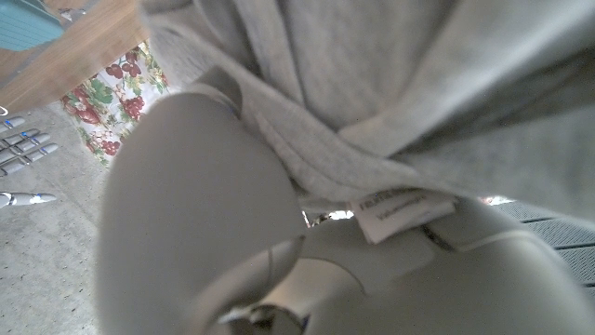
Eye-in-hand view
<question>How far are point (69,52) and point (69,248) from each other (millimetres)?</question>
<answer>504 mm</answer>
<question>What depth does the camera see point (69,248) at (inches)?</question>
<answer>23.8 in</answer>
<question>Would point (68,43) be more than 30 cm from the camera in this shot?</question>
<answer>yes</answer>
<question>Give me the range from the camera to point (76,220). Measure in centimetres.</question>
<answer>63.6 cm</answer>
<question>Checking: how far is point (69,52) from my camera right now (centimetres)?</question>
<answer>42.7 cm</answer>
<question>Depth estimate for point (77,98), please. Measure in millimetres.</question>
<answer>662 mm</answer>
